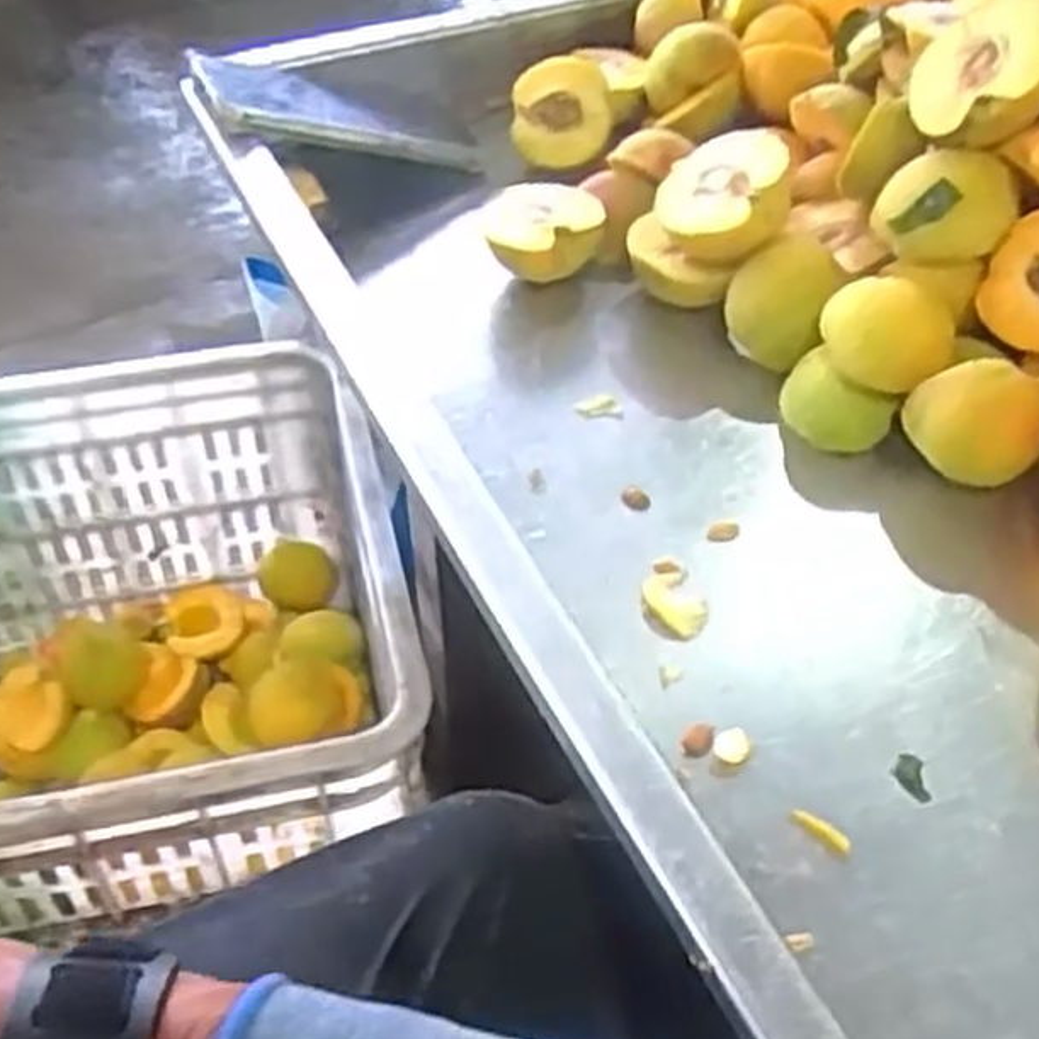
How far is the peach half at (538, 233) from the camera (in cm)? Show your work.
Endpoints: (483, 233), (605, 233)
Actual size ≈ 6.4 cm
Apparent size = 605 − 483 = 122 px
Focal length ≈ 1230 px
Distance from the camera = focal length × actual size / apparent size = 1230 × 6.4 / 122 = 64.5 cm
